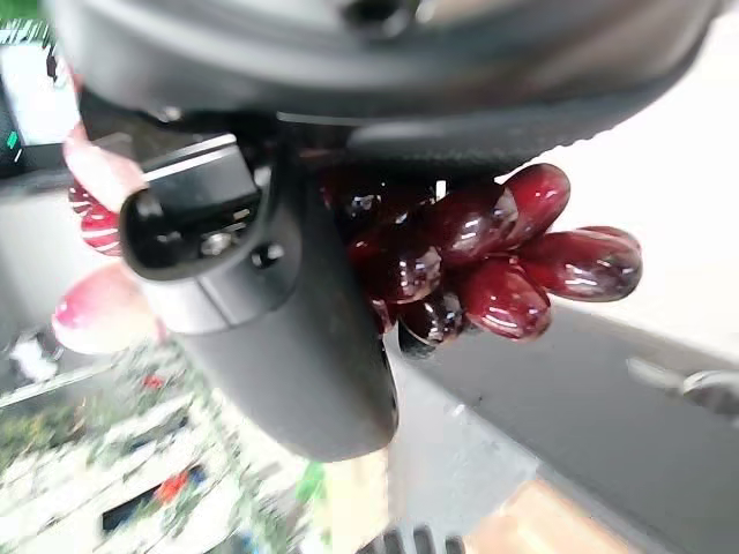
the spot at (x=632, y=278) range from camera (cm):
9
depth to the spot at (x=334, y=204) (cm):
9
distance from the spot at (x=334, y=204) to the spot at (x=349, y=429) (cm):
6
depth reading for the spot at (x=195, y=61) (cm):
4
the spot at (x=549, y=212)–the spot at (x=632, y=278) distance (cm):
3
